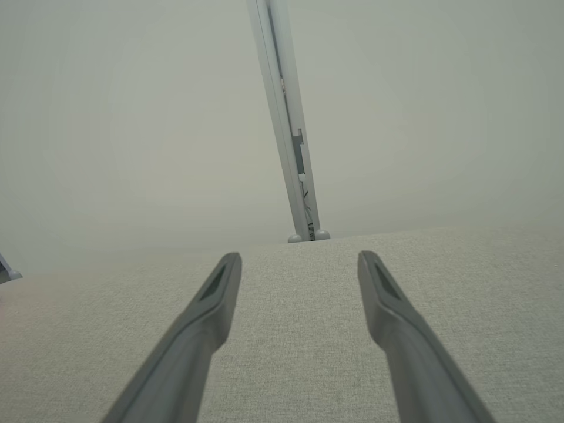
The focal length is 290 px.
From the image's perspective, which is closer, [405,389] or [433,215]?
[405,389]

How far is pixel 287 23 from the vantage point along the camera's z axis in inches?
23.96

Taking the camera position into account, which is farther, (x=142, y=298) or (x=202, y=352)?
(x=142, y=298)

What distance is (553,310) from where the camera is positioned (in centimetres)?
24.3

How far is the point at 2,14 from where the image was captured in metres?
0.666

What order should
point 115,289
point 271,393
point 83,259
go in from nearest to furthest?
point 271,393
point 115,289
point 83,259

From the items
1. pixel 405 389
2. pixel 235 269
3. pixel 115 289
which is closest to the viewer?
pixel 405 389

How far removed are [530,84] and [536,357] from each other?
0.602 m

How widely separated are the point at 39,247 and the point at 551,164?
1.415 meters

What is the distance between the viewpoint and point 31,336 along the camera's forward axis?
1.173ft

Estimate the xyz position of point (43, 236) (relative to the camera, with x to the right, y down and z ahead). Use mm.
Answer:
(-727, 77, 895)

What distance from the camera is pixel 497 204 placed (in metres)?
0.666

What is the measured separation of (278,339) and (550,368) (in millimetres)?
222

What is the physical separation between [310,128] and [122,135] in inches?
18.14

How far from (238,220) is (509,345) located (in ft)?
2.128

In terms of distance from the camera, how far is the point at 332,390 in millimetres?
212

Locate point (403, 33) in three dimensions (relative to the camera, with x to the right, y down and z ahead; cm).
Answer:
(23.9, -35.1, 57.8)

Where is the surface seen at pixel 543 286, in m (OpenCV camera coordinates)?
(0.269, 0.076, 0.274)

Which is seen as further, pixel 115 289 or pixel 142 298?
pixel 115 289

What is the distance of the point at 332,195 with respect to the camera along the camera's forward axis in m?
0.733

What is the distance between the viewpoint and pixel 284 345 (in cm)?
26.3

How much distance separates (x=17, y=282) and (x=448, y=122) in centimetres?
94.5

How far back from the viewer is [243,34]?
2.038 ft
